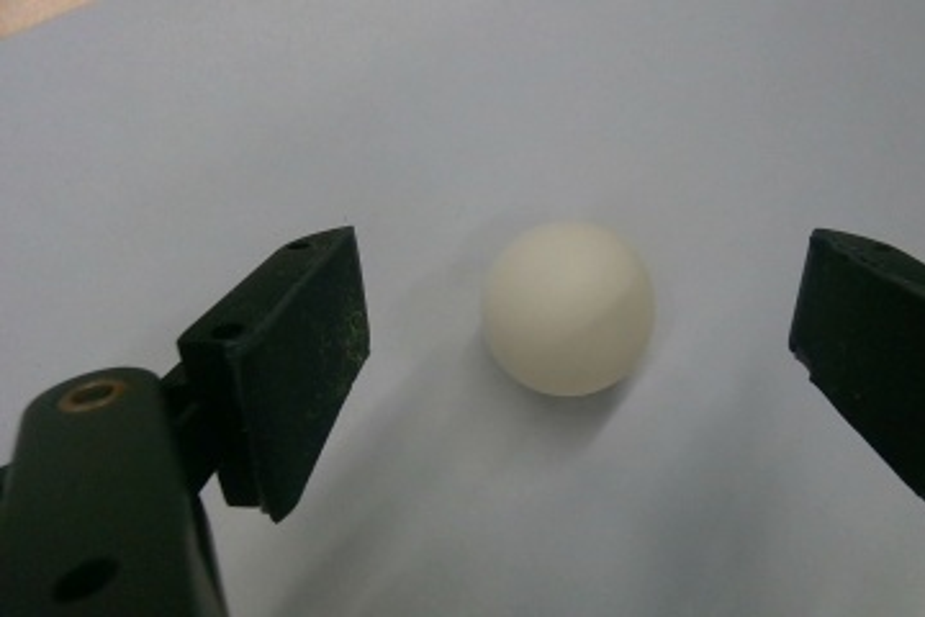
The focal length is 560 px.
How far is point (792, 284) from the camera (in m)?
0.17
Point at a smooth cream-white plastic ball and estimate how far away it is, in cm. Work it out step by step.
Location: (569, 294)
Endpoints: (569, 224), (569, 394)
Span in pixels = 394 - 224 = 170 px
Physical span ≈ 3.7 cm
Distance from the camera = focal length × physical span / span in pixels = 560 × 3.7 / 170 = 12.2 cm
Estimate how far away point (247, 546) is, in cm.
11.7
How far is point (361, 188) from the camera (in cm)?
15.7
